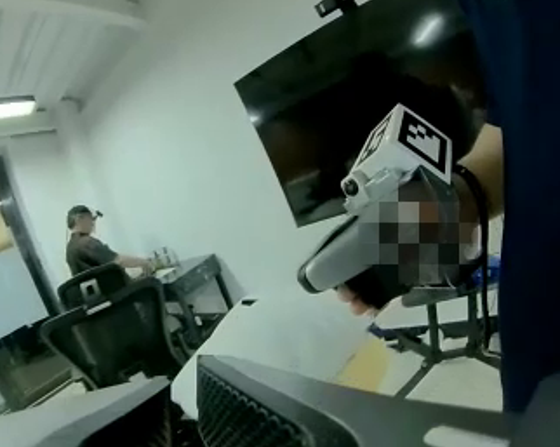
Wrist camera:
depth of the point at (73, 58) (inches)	61.8
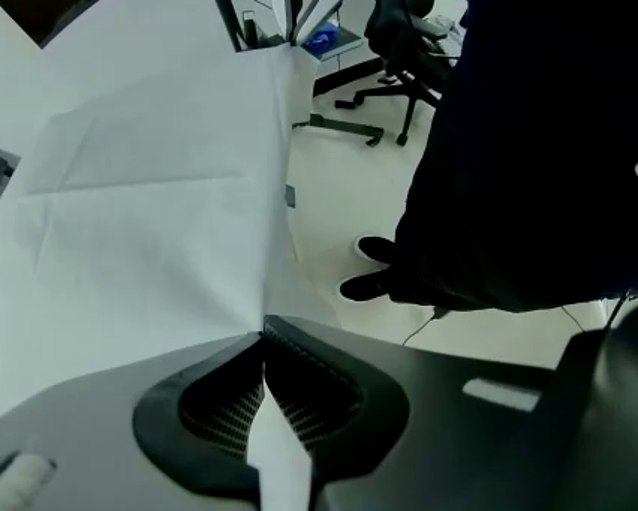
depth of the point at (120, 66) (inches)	19.1
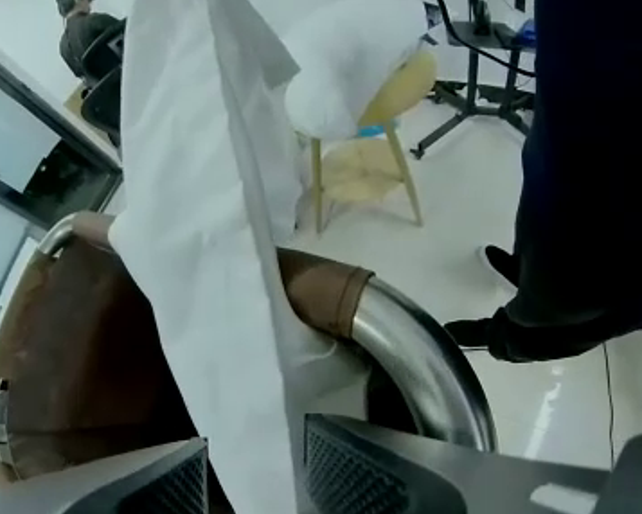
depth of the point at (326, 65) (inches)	21.6
